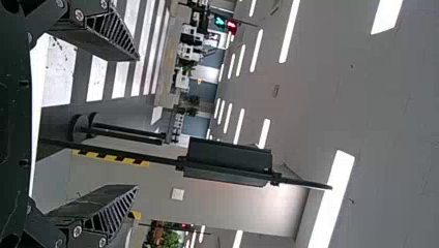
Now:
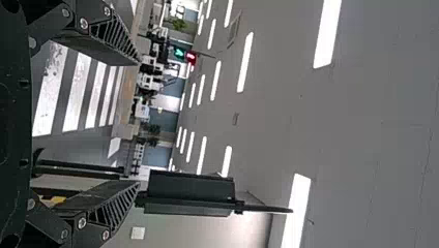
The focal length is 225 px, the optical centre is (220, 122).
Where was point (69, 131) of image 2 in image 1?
[118, 98]
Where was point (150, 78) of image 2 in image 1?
[190, 48]
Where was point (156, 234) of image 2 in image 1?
[194, 196]
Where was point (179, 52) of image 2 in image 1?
[220, 20]
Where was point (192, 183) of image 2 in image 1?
[229, 152]
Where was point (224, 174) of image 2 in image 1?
[261, 145]
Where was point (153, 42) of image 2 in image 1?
[194, 11]
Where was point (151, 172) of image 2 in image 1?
[191, 139]
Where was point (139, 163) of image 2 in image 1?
[179, 132]
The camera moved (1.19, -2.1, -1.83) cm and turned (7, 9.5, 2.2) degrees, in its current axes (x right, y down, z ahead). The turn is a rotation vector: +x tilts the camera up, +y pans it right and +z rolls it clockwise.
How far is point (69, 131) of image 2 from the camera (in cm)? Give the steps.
In image 1: (118, 98)
Lens distortion: small
With the camera's turn undone = (118, 98) rotated by (-7, -9.5, -2.2) degrees = (69, 130)
Disparity in y = 130 - 131 = -1 px, too small to triangulate
Depth by eye ≈ 285.6 cm
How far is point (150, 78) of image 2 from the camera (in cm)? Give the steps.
In image 1: (190, 48)
Lens distortion: small
With the camera's turn undone = (190, 48) rotated by (-7, -9.5, -2.2) degrees = (150, 77)
Disparity in y = 77 - 78 = -1 px, too small to triangulate
Depth by eye ≈ 678.2 cm
